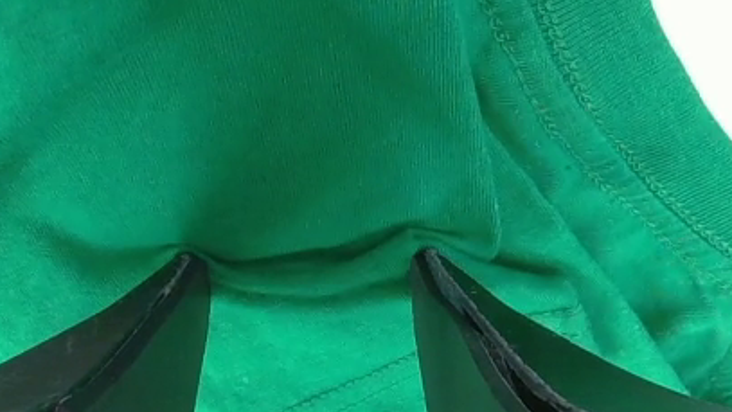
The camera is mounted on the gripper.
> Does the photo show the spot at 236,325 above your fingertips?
No
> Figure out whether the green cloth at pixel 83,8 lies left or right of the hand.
Left
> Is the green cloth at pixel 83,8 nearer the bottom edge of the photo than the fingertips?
No
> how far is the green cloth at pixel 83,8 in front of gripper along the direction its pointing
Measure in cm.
1.0 centimeters
